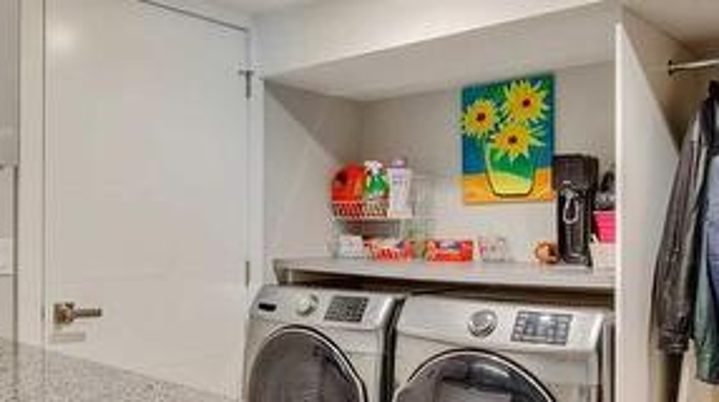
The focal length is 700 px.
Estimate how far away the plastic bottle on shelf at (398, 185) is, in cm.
295.3
